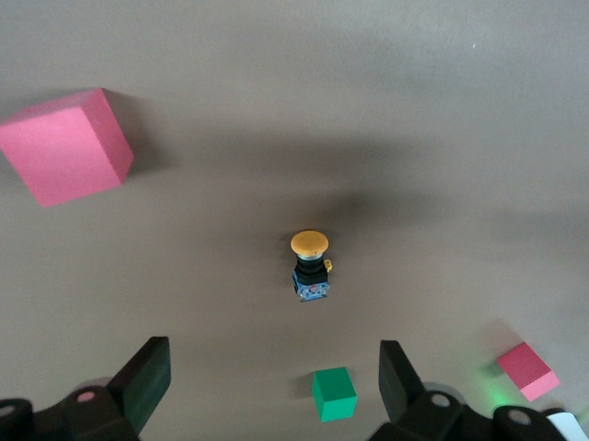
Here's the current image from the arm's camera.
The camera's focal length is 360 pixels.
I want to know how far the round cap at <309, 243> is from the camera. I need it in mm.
367 mm.
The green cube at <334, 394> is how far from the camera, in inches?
19.5 in.
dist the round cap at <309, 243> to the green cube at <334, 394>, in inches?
10.0 in.
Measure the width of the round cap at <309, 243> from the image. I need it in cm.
3.8 cm.
